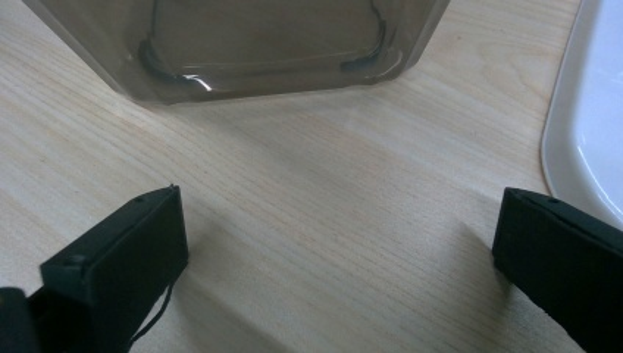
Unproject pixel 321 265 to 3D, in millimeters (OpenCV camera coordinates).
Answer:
(3, 27, 96)

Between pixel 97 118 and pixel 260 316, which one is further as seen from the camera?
pixel 97 118

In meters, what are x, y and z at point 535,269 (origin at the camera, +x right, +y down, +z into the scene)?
(0.052, 0.022, 0.073)

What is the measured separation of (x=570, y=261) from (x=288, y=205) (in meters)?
0.073

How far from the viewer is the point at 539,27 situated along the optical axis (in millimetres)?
143

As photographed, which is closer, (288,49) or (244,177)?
(244,177)

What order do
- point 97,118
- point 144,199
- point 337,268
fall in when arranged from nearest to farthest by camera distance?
1. point 144,199
2. point 337,268
3. point 97,118

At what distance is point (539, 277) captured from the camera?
0.236 feet

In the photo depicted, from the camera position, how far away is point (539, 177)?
0.359ft

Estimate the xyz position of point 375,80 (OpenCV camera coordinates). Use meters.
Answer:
(0.026, -0.038, 0.128)

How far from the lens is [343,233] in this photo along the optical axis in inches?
3.96

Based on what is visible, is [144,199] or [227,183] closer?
[144,199]

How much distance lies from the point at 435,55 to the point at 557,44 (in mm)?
55

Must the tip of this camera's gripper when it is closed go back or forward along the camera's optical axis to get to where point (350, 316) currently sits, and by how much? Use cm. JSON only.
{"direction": "back", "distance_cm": 2.3}

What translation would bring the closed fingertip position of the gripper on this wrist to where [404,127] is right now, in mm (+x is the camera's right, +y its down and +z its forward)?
(26, -25, 6)

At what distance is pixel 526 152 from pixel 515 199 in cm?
4.8

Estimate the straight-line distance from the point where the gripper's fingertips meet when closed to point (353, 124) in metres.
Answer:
0.028

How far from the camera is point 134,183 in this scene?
10.8 centimetres

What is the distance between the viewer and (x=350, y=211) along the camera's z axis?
104mm

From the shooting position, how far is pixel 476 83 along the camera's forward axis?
0.421 feet

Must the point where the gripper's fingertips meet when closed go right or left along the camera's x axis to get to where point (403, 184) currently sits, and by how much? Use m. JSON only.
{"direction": "right", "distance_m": 0.022}

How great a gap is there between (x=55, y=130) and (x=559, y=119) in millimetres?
189

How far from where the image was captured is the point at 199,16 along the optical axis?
144 millimetres

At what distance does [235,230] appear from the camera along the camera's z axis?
0.101 m

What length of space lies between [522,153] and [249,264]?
10.2 cm

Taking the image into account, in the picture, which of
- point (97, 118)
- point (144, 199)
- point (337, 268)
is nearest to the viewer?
point (144, 199)
